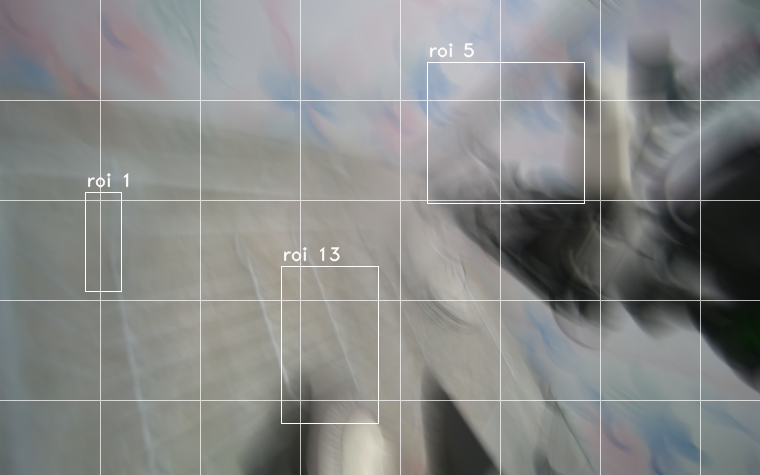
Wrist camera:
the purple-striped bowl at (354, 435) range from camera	24 centimeters
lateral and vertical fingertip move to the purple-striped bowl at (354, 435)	Left: 2 centimeters, down: 16 centimeters
